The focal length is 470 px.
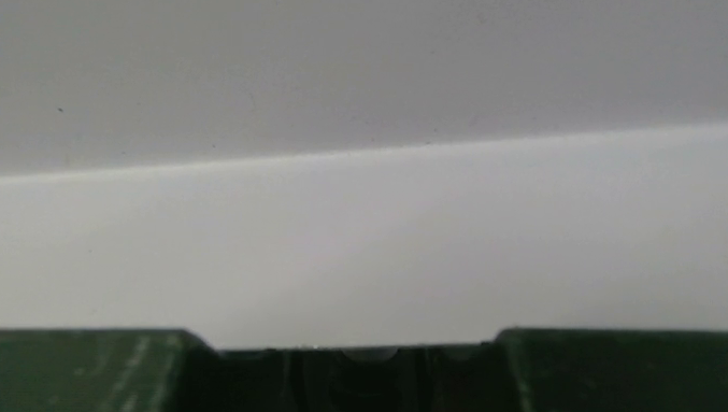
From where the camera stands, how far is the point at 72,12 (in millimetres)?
72

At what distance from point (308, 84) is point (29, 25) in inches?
1.75

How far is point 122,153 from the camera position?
84mm

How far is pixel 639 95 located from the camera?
0.230ft

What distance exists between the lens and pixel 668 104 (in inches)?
2.77

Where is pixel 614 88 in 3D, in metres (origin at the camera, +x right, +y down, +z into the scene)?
(0.039, -0.018, 0.070)

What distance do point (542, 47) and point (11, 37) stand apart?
8.3cm

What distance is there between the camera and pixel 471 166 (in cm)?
7.1

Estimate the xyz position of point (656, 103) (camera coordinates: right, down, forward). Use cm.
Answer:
(4.5, -1.6, 7.0)

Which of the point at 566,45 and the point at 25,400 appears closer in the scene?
the point at 25,400

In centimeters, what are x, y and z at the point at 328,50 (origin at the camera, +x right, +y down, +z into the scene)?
(-0.5, -2.4, 7.1)

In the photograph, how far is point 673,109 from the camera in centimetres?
7.0

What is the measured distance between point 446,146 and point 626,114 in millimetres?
28

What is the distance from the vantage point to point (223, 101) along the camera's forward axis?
3.00 inches

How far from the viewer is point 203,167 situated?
0.08 m

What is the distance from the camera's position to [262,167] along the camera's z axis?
0.08 meters

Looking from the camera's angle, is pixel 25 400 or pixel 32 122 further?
pixel 32 122

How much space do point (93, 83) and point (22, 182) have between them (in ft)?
0.09

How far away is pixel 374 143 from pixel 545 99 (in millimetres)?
28

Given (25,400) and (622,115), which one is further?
(622,115)
